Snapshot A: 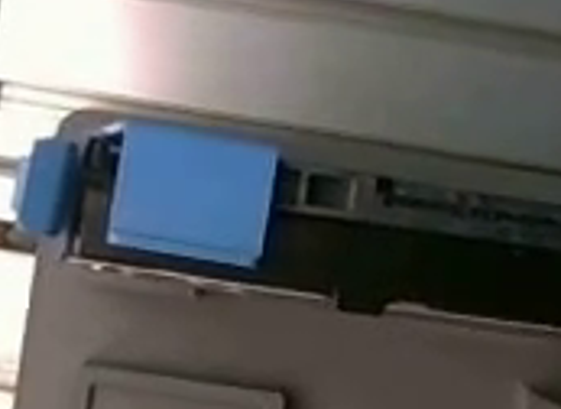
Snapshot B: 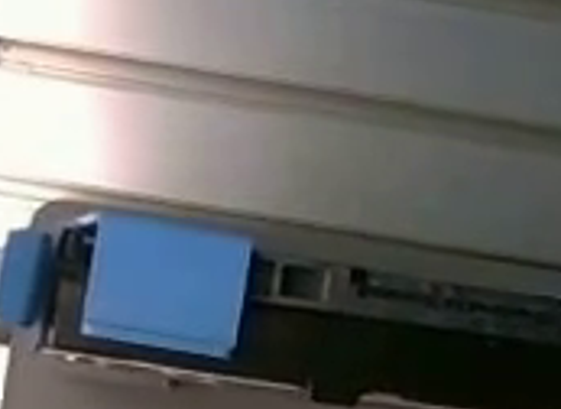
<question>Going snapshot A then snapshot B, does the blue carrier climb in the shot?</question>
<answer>No</answer>
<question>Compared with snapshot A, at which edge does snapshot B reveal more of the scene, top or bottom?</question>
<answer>Top</answer>
